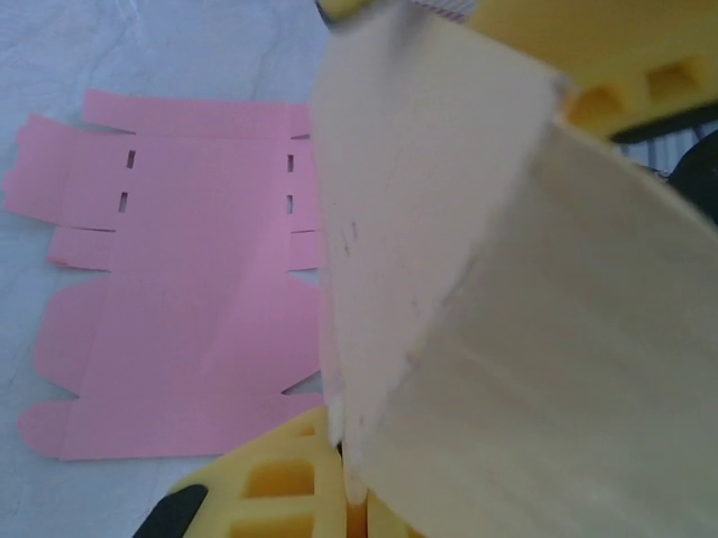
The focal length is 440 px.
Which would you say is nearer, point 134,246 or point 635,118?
point 635,118

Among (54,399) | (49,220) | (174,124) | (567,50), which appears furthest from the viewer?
(174,124)

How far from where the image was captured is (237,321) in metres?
0.348

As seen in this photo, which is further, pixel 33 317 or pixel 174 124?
pixel 174 124

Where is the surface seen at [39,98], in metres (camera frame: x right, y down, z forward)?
(-0.314, -0.173, 0.437)

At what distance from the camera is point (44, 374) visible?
316 millimetres

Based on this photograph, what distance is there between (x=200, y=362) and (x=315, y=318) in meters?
0.093

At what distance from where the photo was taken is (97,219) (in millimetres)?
379

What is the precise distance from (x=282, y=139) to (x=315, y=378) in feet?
0.792

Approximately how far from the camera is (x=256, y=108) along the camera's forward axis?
17.99 inches

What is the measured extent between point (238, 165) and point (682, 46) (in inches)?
15.54

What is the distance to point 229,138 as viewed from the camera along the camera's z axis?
435 mm

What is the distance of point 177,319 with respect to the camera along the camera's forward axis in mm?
344

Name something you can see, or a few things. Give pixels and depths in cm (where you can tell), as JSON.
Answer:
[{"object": "pale panel", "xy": [471, 280]}, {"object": "flat pink paper cut-out", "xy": [191, 303], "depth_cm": 35.2}]

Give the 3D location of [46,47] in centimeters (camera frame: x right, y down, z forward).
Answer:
(-33.1, -24.1, 47.2)

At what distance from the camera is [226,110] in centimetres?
45.2

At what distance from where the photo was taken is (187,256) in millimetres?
370

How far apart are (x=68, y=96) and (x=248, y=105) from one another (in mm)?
180
